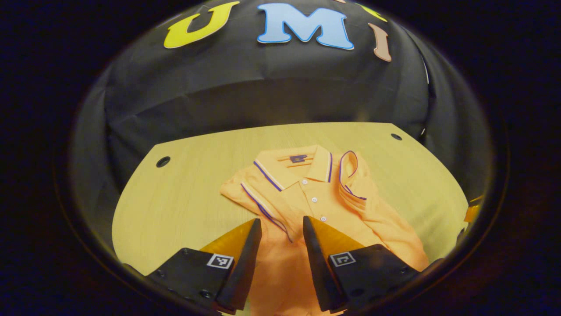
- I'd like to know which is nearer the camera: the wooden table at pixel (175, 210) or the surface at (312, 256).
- The surface at (312, 256)
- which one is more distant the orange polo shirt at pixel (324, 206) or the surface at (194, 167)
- The surface at (194, 167)
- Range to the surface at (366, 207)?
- Around 0.178 m
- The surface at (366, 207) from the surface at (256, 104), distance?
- Around 0.452 m
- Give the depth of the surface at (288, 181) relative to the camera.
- Around 0.270 m
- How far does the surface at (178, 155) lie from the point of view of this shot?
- Around 0.358 m
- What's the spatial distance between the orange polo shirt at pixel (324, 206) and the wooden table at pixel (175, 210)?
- Around 0.280 m
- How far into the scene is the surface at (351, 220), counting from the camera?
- Around 0.184 m
